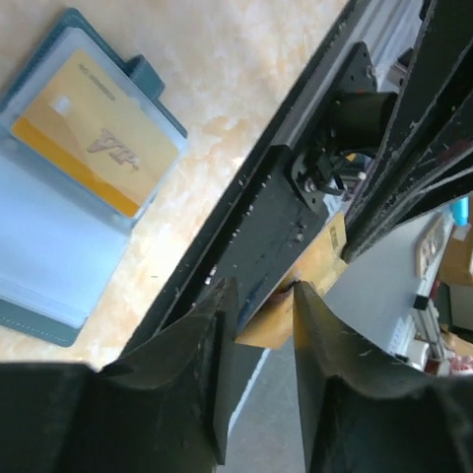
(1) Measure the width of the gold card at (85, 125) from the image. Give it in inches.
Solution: 2.1 inches
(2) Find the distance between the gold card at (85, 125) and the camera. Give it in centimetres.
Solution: 22.5 centimetres
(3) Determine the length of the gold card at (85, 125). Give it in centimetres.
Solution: 8.3 centimetres
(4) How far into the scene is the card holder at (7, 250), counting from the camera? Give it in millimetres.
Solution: 207 millimetres
